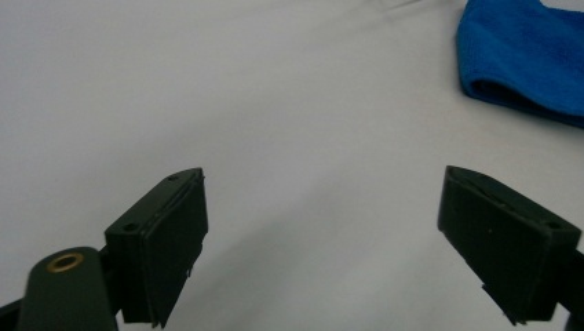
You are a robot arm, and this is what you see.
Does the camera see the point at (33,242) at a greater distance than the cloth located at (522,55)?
nope

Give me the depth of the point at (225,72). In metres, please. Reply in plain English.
The estimated depth of the point at (225,72) from the camera is 0.205 m.

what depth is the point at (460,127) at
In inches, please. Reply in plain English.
The point at (460,127) appears at a camera distance of 8.1 in.

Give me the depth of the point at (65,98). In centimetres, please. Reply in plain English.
The point at (65,98) lies at roughly 17.4 cm from the camera.

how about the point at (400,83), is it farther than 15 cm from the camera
yep

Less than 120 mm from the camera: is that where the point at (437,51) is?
nope

